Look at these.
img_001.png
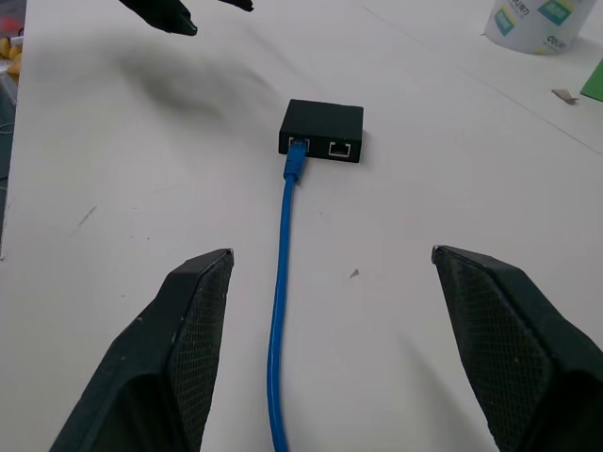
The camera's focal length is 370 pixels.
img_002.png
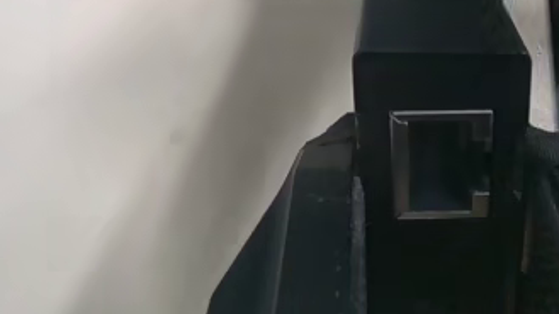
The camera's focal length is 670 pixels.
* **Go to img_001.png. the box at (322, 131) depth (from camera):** 25 centimeters
